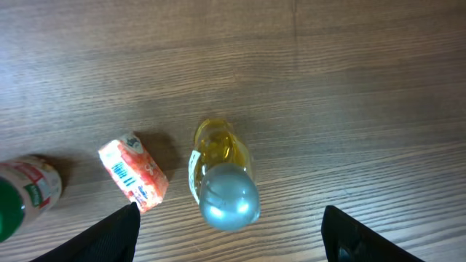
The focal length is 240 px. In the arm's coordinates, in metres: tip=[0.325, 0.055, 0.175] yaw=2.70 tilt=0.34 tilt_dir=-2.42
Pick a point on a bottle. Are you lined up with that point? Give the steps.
Bottle: pixel (222, 185)
Where the gripper would land: (224, 197)
Gap right in the image ~ -0.001 m
Gap up in the image ~ 0.005 m
Image right, in the arm's axes = (cos(yaw), sin(yaw)) = (cos(2.70), sin(2.70)) = (-0.904, 0.427)
Image up, in the arm's axes = (-sin(yaw), cos(yaw)) = (-0.427, -0.904)
Move = gap right * image right + gap up * image up = -0.001 * (-0.904, 0.427) + 0.005 * (-0.427, -0.904) = (-0.001, -0.005) m
Goal = tip + move = (0.325, 0.055) + (-0.001, -0.005) = (0.324, 0.050) m
Distance to move = sqrt((-0.001)**2 + (-0.005)**2) = 0.005 m
Lined up (within 0.02 m)? 0.005 < 0.02, so yes
